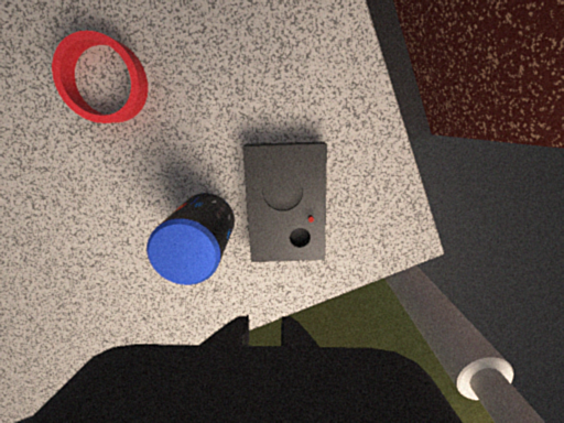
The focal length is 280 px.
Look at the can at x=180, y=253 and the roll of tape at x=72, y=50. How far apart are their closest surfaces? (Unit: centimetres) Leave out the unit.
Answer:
11.6
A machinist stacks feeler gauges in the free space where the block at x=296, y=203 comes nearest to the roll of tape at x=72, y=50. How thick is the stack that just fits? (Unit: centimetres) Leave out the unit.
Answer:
12.7
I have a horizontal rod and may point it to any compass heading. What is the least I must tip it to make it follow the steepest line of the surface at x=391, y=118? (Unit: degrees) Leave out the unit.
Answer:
0
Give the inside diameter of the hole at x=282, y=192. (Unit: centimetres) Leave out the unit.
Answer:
4.9
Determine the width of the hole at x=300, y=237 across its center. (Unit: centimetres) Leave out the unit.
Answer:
2.8
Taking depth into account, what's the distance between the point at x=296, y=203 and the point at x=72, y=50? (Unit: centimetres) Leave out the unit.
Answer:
30.0
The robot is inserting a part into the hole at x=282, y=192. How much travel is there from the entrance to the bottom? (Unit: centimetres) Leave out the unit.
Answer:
0.5
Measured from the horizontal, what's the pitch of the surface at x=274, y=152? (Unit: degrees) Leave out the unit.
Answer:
0
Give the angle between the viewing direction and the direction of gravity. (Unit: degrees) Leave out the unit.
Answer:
18
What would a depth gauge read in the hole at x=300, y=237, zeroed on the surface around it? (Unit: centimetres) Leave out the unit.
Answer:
2.1
